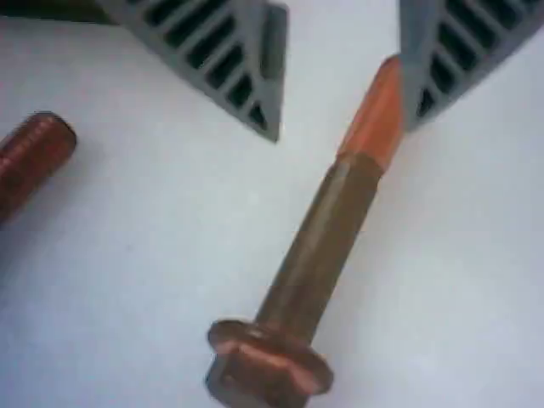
What's the distance to pixel (539, 160) from the camera position? Use mm.
roughly 150 millimetres
Report the depth value at pixel (540, 110). Use mm.
roughly 143 millimetres
Next, the distance between pixel (540, 110) and pixel (539, 160). Use mm.
roughly 19 millimetres
